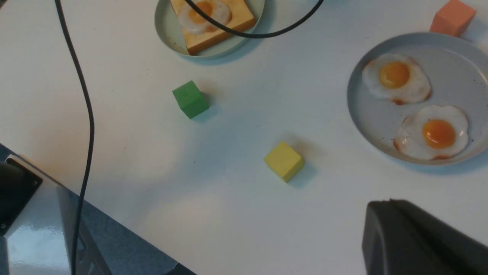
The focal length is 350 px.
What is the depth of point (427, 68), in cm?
46.4
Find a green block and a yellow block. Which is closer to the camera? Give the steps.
Green block: at (190, 99), depth ≈ 48.5 cm
Yellow block: at (284, 160), depth ≈ 43.0 cm
Compare the depths: 43.0 < 48.5
Closer: yellow block
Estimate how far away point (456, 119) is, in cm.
42.7
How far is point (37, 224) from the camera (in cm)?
52.3
